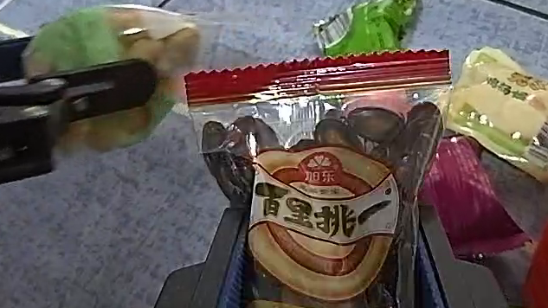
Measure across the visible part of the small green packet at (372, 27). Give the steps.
Real size ≈ 6.0 cm
Edges: (317, 45), (415, 14)
Size in the image = sqrt((415 - 317)^2 + (45 - 14)^2) = 103 px
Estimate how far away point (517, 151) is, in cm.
23.4
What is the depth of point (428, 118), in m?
0.12
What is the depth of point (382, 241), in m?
0.11
